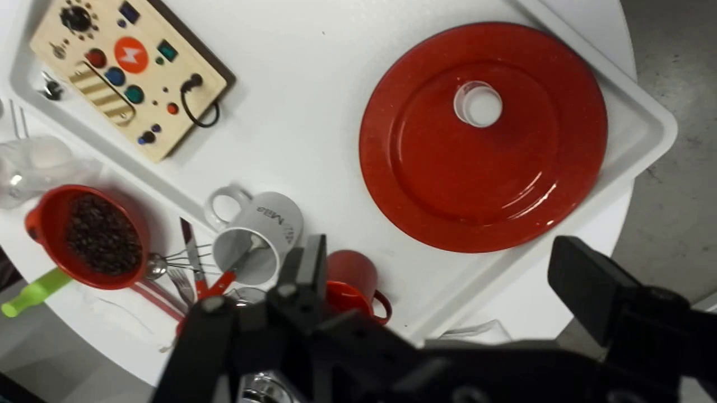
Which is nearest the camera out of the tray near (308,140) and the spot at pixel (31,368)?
It's the tray near (308,140).
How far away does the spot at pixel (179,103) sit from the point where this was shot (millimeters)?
The depth is 497 millimeters.
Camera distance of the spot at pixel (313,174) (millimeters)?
Roughly 516 millimeters from the viewpoint.
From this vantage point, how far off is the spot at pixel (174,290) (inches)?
24.7 inches or so.
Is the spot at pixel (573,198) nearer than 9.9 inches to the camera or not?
no
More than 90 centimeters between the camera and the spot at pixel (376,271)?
no
